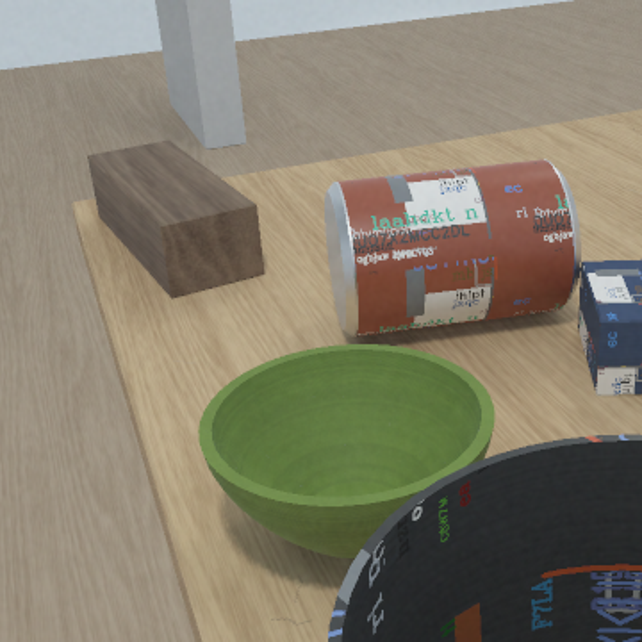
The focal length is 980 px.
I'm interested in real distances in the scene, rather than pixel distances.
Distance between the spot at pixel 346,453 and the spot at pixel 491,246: 13 cm
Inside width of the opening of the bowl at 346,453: 9 cm
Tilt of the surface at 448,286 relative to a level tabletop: 85 deg
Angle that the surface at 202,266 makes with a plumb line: 0 deg
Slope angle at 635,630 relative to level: 87 deg
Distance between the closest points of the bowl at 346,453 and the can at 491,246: 6 cm
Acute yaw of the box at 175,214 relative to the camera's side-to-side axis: 64 deg
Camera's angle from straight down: 63 deg
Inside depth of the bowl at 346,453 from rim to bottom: 4 cm
